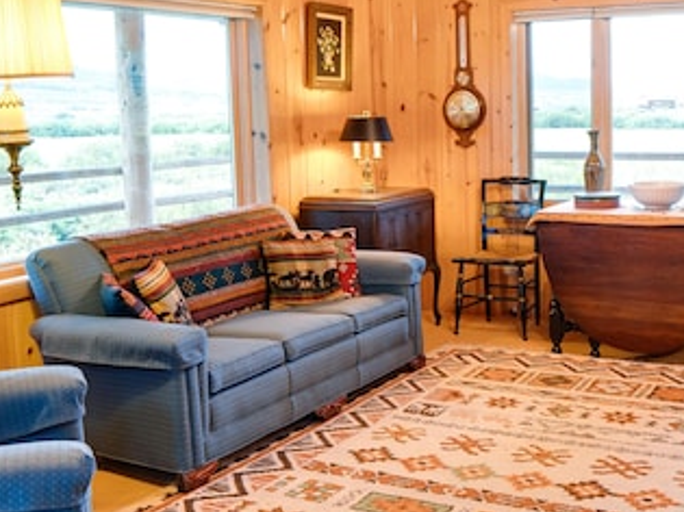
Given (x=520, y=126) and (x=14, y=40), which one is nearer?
(x=14, y=40)

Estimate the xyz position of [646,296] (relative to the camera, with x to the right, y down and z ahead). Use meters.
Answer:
(1.44, 0.19, 4.53)

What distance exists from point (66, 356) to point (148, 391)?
351mm

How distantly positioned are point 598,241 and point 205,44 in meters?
2.19

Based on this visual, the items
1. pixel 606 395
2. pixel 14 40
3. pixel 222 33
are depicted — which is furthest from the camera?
pixel 222 33

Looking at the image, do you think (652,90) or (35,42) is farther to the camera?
(652,90)

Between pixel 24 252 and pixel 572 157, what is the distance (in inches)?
121

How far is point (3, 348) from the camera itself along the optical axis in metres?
3.94

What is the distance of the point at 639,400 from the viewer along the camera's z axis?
160 inches

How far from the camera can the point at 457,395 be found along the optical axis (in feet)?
13.9

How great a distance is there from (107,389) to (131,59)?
172cm

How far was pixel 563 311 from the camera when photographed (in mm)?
4853

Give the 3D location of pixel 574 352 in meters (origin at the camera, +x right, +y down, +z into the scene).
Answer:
(1.19, 0.50, 4.95)

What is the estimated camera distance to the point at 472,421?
3.88 metres

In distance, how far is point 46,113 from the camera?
4.20 meters

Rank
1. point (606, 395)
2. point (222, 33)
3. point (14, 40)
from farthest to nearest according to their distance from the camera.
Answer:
point (222, 33) > point (606, 395) > point (14, 40)

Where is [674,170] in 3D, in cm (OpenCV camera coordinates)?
(186, -48, 532)

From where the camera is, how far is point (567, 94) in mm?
5602

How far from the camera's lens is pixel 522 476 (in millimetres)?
3298

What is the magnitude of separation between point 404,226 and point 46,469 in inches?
138

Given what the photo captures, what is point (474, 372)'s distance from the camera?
4.62m

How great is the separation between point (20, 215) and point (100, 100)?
0.64 m

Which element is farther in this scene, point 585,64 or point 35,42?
point 585,64
